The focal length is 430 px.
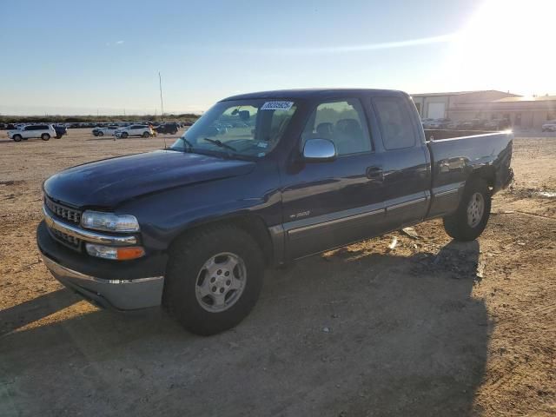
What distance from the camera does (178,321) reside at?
11.2ft

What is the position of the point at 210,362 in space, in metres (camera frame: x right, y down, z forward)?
(-0.50, 1.16, 3.25)

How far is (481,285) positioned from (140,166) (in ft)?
12.0

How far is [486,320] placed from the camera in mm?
3865

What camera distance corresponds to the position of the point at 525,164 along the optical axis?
49.0 feet

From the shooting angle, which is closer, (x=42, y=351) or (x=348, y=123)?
(x=42, y=351)

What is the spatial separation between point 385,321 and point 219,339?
1.47 metres

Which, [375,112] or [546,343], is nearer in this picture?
[546,343]

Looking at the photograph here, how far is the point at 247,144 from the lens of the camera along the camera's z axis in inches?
158

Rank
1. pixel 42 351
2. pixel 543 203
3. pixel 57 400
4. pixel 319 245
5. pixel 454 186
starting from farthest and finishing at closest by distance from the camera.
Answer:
pixel 543 203 > pixel 454 186 > pixel 319 245 > pixel 42 351 > pixel 57 400

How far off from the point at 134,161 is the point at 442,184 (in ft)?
11.6

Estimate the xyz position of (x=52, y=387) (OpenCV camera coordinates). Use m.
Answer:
(-1.53, 1.21, 2.94)

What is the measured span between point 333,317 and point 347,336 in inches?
14.2

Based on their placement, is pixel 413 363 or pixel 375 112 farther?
pixel 375 112

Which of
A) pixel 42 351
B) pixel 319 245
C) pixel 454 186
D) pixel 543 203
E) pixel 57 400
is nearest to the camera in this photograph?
pixel 57 400

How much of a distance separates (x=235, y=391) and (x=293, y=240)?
139cm

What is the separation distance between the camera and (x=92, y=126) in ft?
253

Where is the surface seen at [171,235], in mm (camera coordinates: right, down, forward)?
(-770, 198, 3141)

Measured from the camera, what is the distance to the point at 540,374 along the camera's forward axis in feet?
10.0

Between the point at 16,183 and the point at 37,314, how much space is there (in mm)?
9099

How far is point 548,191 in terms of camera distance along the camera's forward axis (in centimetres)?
944

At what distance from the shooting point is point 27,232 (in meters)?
6.55

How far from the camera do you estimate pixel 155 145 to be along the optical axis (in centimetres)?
3036
